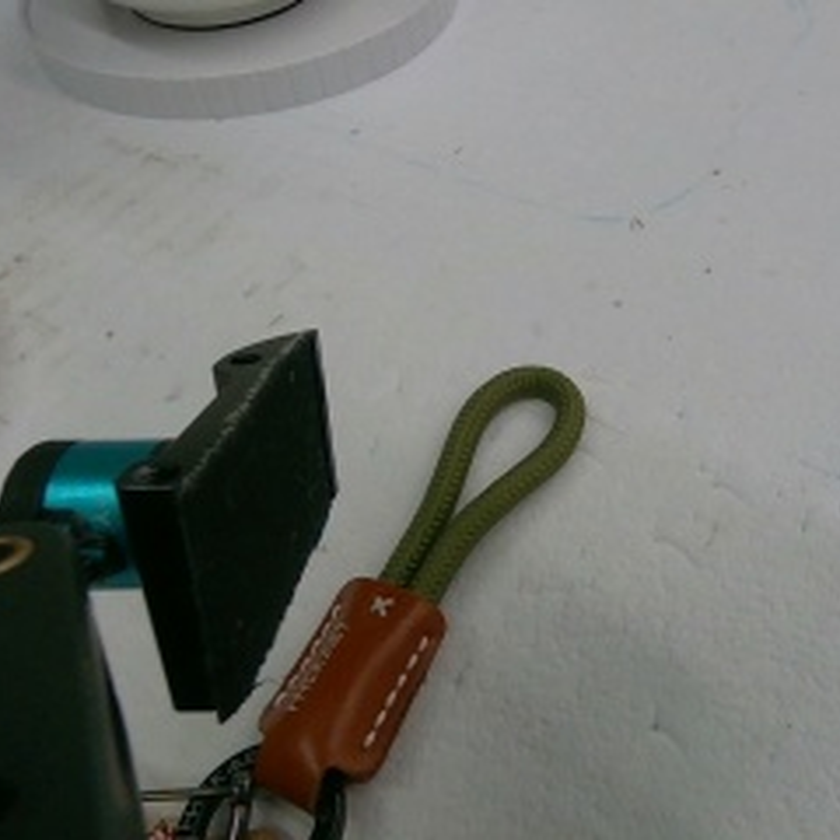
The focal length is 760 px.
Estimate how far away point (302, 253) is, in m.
0.22
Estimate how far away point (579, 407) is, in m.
0.17
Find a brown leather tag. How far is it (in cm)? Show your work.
Location: (337, 708)
Edge pixels: (293, 669), (400, 722)
Size in pixels = √((400 - 293)² + (722 - 669)²) = 119 px
Real size ≈ 2.1 cm
Depth = focal length · real size / size in pixels = 760 · 2.1 / 119 = 13.4 cm
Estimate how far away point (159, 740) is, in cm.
13.8
